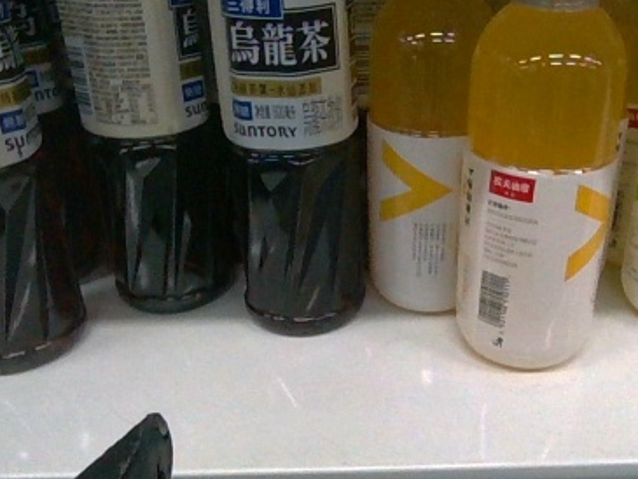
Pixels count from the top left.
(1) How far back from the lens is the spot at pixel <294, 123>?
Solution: Roughly 30.6 centimeters.
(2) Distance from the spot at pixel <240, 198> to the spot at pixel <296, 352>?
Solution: They're about 7.8 centimeters apart.
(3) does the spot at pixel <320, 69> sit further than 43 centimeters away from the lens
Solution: no
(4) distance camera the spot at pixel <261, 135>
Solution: Close to 30.8 centimeters.
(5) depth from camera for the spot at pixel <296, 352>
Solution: Close to 33.6 centimeters.
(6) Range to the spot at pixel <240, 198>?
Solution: 34.1 centimeters or so.
